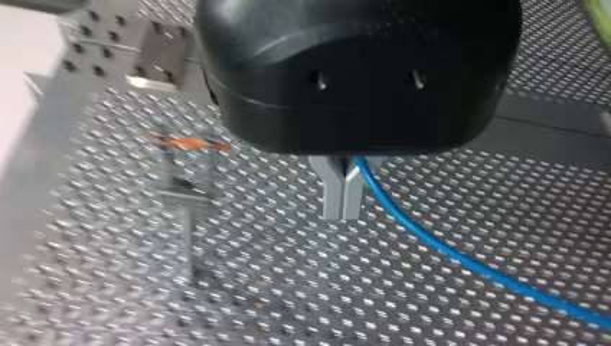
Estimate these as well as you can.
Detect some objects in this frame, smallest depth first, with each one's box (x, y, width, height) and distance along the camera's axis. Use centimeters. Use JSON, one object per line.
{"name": "metal clamp tool", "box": [157, 125, 55, 156], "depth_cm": 26.1}
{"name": "metal block", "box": [127, 22, 65, 69], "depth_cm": 48.8}

